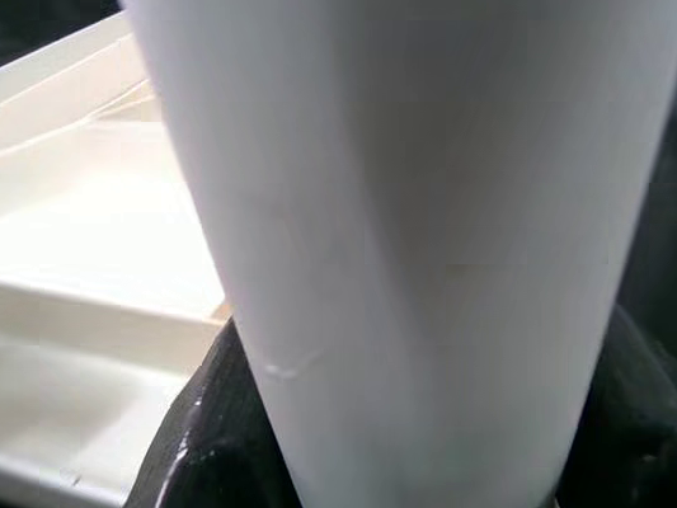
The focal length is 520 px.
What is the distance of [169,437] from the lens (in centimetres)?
6.0

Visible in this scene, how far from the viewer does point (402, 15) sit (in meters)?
0.04

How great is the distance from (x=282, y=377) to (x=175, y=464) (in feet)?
0.05

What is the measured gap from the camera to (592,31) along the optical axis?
0.144 feet

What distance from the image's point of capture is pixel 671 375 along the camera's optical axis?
0.06 meters

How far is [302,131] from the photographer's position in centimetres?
5.0

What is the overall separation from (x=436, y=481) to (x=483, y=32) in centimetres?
4.5

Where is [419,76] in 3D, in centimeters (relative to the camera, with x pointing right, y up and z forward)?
(0.7, 1.6, 4.5)

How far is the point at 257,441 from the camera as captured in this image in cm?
5.9

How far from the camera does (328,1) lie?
43 mm

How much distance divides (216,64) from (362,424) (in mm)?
40

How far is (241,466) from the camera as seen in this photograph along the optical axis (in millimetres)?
58

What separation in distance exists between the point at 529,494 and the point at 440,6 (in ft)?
0.17

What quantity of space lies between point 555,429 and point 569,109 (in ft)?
0.11

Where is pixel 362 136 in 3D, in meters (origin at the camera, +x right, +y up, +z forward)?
(0.002, 0.011, 0.049)

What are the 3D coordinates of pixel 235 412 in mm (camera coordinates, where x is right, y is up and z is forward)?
(-12, -18, 60)

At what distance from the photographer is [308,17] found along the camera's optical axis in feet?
0.14

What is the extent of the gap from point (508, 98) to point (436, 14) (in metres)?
0.01
